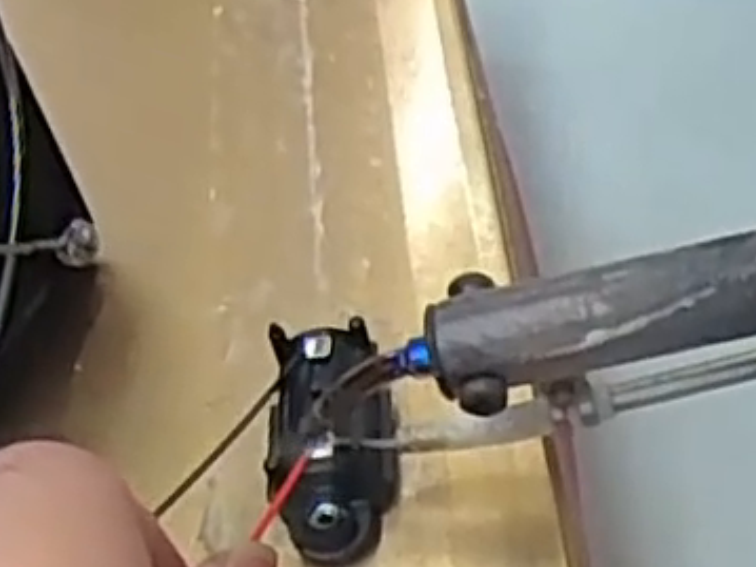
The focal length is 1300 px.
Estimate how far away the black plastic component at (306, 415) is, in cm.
18.7
